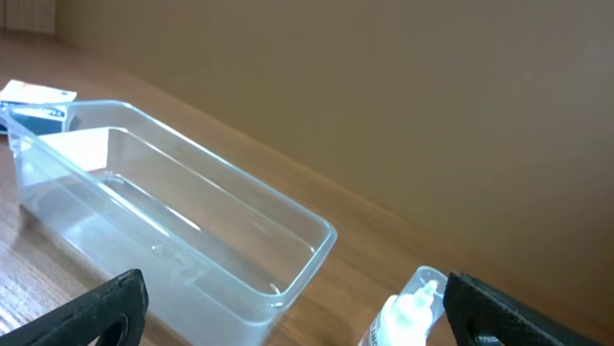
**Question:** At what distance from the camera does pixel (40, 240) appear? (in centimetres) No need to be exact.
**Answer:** 29 centimetres

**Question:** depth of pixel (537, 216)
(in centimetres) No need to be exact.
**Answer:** 53 centimetres

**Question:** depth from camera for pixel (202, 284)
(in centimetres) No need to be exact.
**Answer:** 22 centimetres

